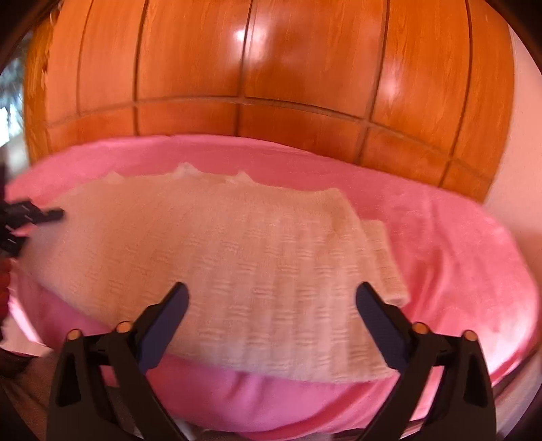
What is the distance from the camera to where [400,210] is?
0.33 meters

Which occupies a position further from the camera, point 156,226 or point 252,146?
point 252,146

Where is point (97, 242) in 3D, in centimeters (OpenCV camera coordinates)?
(-17.3, 1.6, 15.6)

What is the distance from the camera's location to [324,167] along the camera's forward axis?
17.78 inches

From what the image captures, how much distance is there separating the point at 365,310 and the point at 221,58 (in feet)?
2.14

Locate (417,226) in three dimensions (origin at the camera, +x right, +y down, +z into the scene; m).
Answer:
(0.251, 0.001, 0.291)

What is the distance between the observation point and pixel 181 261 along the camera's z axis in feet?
0.51

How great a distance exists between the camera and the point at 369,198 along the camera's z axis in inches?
13.63

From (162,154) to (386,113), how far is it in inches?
24.61

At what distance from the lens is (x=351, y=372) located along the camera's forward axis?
105 mm

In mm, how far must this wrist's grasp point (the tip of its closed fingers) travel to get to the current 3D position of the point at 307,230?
89

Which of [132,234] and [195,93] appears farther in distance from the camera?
[195,93]

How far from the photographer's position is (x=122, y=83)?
1.497 ft

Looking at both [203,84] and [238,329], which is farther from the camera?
[203,84]

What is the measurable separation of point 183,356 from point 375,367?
12.8cm

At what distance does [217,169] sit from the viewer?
367 millimetres

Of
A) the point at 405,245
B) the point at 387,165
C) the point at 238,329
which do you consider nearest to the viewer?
the point at 238,329

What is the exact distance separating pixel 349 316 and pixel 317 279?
0.04 metres

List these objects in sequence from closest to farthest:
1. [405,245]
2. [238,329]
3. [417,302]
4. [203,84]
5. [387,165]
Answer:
1. [238,329]
2. [417,302]
3. [405,245]
4. [203,84]
5. [387,165]

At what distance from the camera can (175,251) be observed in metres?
0.16

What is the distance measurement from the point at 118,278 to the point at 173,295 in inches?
3.38

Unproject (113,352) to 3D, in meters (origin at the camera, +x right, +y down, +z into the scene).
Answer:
(-0.055, 0.044, 0.047)

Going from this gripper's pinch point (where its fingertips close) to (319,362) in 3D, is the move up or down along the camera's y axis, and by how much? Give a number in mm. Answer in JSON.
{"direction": "down", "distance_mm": 50}

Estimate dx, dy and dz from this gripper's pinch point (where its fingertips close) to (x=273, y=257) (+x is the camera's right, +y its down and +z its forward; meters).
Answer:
(0.002, -0.010, 0.044)

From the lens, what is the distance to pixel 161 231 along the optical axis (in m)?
0.18

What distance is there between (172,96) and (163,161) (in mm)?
311

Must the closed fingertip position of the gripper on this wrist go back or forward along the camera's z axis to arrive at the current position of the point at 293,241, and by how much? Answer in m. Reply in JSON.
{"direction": "forward", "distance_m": 0.062}
